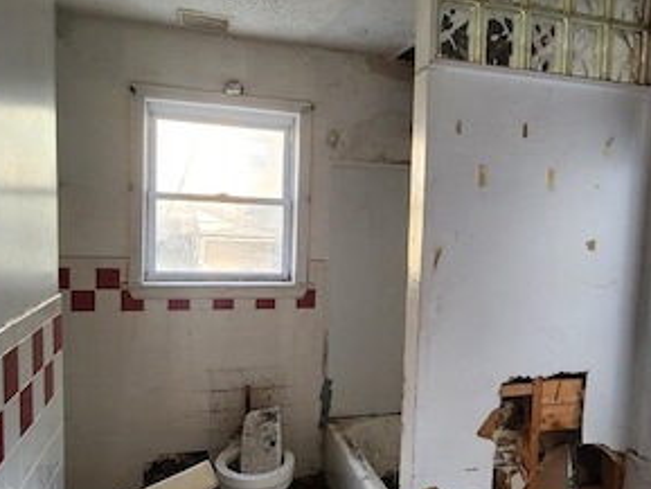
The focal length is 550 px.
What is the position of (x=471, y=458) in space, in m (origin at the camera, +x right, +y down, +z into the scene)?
(0.47, 0.67, 1.67)

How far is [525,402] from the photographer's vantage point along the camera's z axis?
171 centimetres

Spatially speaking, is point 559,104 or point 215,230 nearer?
point 559,104

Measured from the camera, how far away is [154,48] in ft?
9.05

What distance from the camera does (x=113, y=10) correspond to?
2597 mm

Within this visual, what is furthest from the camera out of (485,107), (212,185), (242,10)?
(212,185)

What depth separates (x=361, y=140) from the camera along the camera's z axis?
9.69ft

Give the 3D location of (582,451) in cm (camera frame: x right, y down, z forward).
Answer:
(88, 71, 176)

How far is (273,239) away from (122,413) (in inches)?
43.4

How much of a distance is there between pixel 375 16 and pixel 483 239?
1.26m

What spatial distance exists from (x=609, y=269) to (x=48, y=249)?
1.61 m

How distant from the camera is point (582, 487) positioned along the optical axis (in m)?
1.77

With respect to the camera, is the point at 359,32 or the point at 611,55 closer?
the point at 611,55

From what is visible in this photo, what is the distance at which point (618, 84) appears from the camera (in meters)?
1.68

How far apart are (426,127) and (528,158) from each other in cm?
34

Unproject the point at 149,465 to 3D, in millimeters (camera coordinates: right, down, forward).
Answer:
(-825, 1084, 2816)

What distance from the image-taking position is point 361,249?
9.90 feet

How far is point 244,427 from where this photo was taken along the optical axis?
2.58 metres

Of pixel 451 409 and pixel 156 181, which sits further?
pixel 156 181

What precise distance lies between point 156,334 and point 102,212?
62cm

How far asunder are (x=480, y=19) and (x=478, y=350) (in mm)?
992

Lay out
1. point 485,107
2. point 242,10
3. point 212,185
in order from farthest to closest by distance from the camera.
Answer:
1. point 212,185
2. point 242,10
3. point 485,107

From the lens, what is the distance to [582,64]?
1.68 m
